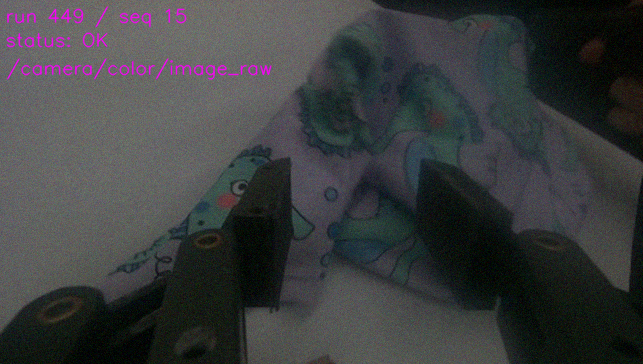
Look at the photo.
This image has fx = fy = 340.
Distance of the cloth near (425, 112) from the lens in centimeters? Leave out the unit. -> 18.8
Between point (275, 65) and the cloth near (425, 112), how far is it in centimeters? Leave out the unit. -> 15.1
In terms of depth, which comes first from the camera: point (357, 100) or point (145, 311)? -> point (145, 311)
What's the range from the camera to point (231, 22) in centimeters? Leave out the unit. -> 32.0
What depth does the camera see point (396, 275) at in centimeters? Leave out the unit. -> 17.6
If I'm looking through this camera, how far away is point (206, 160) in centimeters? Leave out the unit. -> 19.8
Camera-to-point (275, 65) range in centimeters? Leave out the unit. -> 28.5
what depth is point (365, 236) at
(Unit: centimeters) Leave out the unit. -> 18.0
